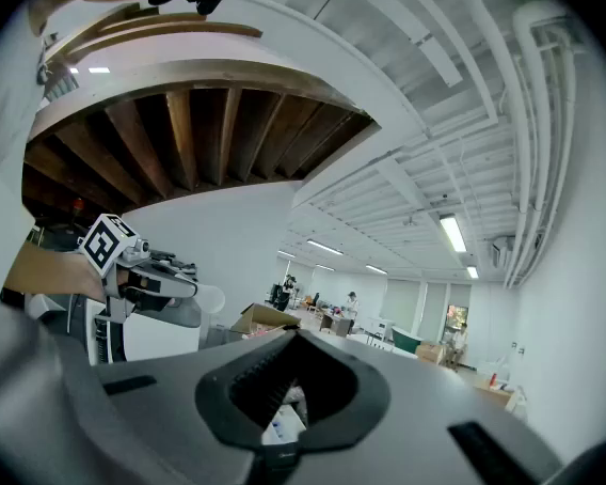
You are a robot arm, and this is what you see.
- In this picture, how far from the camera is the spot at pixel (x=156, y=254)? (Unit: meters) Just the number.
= 0.860
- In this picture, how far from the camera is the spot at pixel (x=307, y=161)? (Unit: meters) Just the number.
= 1.798
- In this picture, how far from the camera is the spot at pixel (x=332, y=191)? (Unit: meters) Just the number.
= 2.354
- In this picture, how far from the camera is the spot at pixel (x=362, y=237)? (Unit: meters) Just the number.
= 3.558
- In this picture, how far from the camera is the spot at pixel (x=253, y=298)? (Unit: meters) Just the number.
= 1.758
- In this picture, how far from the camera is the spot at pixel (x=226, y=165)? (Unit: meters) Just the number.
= 1.359
